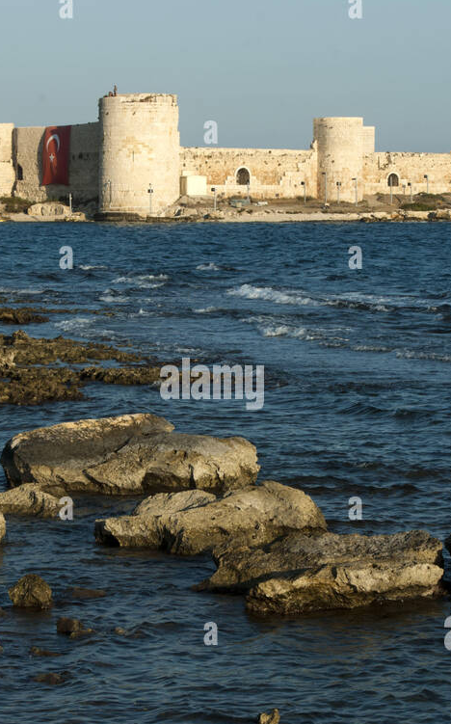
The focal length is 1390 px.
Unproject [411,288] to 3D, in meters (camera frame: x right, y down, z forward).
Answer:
(5.98, -2.34, 44.85)

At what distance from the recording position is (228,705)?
9.15 meters

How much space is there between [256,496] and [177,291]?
101 feet

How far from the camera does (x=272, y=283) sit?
46.6 metres

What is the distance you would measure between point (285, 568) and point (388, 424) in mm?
8794

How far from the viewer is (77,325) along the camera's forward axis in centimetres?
3292

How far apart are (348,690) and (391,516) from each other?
16.7ft

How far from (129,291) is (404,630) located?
33176mm

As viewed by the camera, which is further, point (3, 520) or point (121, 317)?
point (121, 317)

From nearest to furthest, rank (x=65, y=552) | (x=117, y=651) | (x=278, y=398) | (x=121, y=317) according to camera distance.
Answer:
1. (x=117, y=651)
2. (x=65, y=552)
3. (x=278, y=398)
4. (x=121, y=317)

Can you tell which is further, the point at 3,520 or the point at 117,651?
the point at 3,520

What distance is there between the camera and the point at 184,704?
917 centimetres

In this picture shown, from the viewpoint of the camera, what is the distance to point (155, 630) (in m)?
10.7

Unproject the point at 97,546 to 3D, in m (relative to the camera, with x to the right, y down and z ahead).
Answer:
(-1.22, 1.76, 13.26)

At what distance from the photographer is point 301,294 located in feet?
139

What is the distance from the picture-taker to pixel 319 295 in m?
42.5

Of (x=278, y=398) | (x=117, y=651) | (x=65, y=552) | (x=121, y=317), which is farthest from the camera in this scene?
(x=121, y=317)

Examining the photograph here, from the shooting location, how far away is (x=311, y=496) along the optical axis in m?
15.3

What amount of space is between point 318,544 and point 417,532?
0.92 m

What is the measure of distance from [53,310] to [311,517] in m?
23.8

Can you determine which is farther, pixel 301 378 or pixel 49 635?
pixel 301 378

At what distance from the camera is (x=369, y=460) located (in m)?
17.4

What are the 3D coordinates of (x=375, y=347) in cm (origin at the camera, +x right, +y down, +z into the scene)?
(316, -30, 2942)
